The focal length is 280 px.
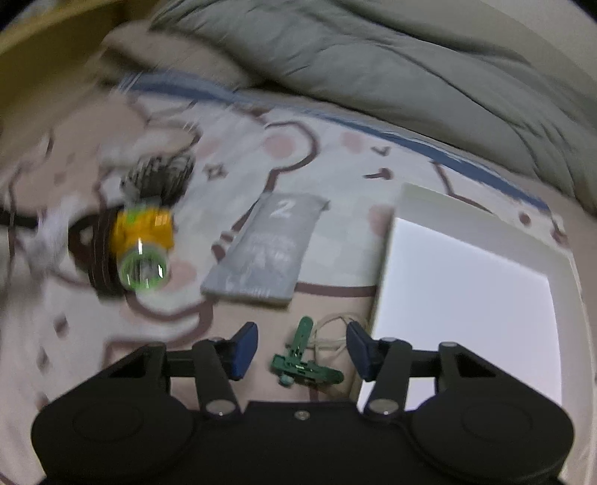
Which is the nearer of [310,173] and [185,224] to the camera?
[185,224]

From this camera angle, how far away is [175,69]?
1.430ft

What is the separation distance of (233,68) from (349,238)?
497mm

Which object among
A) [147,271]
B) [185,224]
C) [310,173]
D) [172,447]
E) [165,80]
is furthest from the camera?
[165,80]

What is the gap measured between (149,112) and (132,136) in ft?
0.240

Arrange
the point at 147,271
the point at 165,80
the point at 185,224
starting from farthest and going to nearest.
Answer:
the point at 165,80, the point at 185,224, the point at 147,271

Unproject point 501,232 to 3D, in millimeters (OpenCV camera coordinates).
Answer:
(241, -33, 279)

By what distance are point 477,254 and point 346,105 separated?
403mm

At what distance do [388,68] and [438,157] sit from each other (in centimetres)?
24.6

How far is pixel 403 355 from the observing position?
84 mm

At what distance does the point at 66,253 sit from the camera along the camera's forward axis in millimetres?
232

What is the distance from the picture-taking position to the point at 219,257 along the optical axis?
0.260 meters

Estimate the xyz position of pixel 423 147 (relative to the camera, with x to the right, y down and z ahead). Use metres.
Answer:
(0.198, -0.188, 0.410)

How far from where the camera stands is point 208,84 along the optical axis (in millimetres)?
457

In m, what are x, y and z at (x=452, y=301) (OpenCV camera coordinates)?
(0.150, 0.043, 0.253)

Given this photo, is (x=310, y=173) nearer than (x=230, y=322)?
No

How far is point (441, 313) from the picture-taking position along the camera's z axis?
0.244 metres

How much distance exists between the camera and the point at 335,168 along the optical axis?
13.49 inches

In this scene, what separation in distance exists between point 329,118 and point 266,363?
382mm

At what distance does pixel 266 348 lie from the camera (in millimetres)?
210

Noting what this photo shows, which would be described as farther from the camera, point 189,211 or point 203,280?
point 189,211

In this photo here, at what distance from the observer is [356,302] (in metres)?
0.247

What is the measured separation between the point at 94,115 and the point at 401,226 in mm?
593
